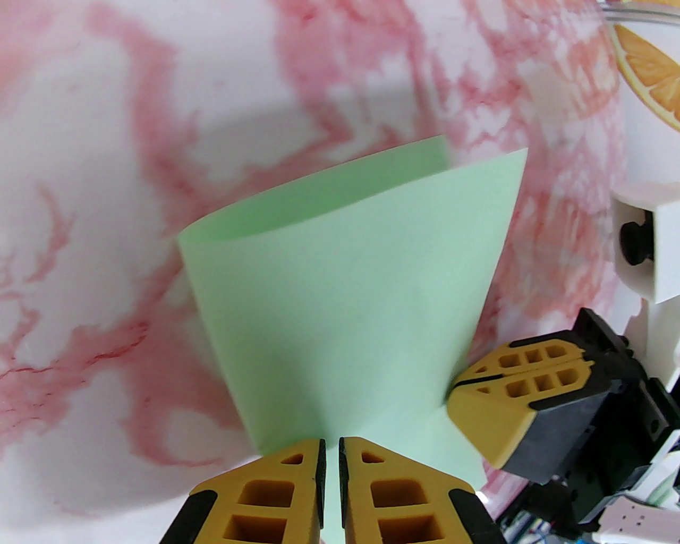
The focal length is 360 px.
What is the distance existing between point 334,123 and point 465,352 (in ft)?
0.355

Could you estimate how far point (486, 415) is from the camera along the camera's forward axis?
12.4 cm

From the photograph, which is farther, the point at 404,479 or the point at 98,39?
the point at 404,479

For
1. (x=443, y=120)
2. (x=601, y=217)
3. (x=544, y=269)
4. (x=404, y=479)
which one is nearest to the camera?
(x=404, y=479)

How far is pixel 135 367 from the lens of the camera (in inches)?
2.74

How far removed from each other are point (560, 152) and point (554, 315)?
0.117 meters

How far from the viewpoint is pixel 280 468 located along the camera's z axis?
7.1cm

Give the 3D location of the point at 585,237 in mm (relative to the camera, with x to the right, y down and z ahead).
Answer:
(216, -31, 241)

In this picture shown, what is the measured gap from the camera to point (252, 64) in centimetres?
7.0

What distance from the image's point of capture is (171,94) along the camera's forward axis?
62 mm

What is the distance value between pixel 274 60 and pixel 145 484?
0.114 metres

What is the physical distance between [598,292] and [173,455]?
1.442ft

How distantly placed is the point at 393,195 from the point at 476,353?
96 mm

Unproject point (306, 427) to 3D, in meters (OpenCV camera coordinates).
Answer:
(-0.006, 0.043, 0.095)

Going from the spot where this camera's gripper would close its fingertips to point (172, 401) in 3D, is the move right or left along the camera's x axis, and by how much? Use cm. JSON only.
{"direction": "left", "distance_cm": 3.3}

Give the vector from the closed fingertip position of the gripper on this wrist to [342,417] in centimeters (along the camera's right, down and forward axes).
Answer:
(0.9, -0.3, 1.1)

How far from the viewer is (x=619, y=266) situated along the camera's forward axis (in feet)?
0.380

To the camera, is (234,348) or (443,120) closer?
(234,348)

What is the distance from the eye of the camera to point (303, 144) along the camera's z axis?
0.083 meters

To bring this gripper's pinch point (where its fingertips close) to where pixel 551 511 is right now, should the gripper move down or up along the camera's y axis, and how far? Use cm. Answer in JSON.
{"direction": "down", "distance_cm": 28.2}

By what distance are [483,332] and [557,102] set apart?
0.155m

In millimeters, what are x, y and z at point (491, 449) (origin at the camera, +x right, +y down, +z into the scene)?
(67, 72, 123)

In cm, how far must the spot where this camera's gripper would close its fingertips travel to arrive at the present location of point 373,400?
2.7

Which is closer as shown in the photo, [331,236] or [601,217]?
[331,236]

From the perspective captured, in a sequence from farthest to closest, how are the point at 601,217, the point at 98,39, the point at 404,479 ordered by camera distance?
the point at 601,217, the point at 404,479, the point at 98,39

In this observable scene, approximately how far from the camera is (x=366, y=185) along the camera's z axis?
9.4 cm

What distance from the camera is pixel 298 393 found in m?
0.091
